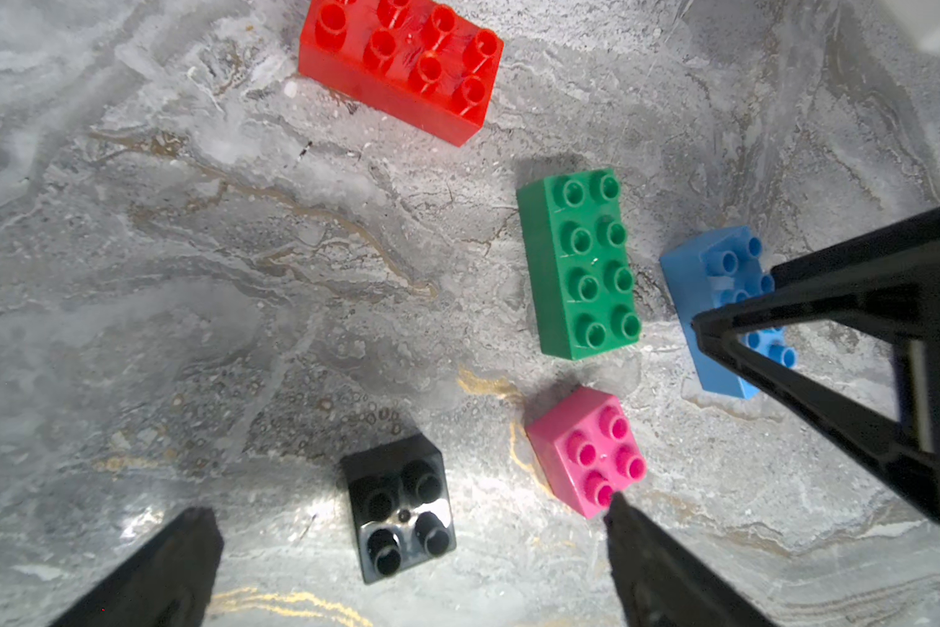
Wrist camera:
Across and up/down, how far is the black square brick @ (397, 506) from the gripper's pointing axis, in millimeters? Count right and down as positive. (-5, 23)
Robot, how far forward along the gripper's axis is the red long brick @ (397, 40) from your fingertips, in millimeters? 95
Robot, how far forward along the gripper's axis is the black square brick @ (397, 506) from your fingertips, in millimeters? 25
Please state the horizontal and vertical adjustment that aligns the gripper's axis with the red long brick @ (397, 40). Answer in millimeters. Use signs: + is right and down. (-5, -97)
